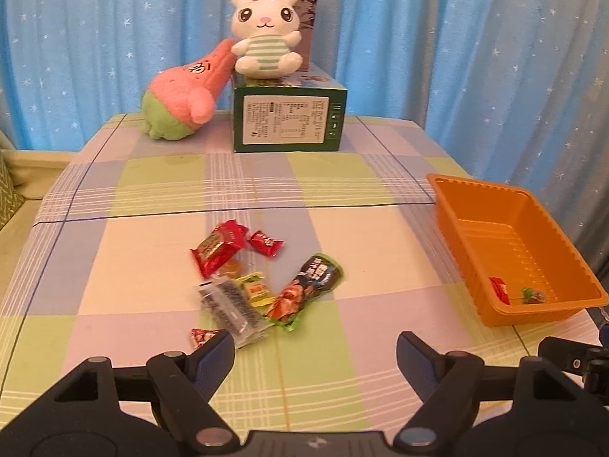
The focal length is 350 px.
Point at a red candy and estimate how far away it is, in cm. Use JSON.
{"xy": [259, 240], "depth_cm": 41.7}
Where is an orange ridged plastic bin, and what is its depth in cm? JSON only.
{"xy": [497, 232], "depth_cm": 53.2}
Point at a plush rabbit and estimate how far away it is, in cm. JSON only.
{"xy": [267, 25], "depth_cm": 50.7}
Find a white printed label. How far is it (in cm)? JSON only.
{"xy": [288, 118], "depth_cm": 58.8}
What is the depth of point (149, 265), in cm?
38.5
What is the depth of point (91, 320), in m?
0.314
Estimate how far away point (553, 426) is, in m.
0.054
